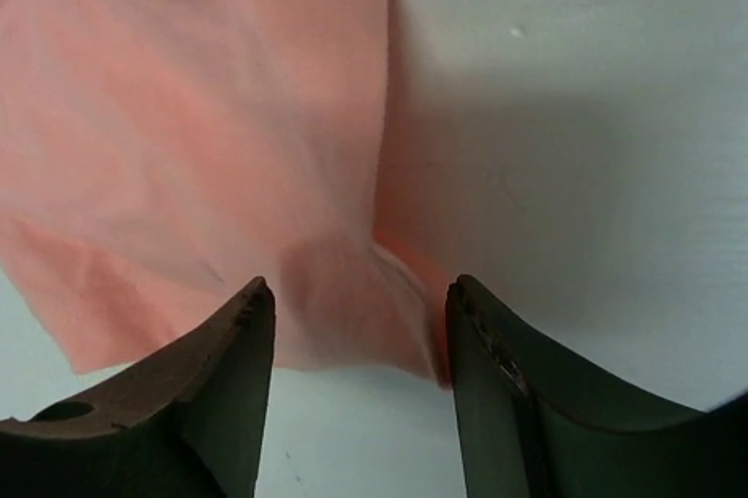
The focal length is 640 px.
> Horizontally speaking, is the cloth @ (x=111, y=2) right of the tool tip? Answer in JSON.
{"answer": false}
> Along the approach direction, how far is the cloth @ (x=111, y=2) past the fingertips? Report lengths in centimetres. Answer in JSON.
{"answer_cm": 6.4}
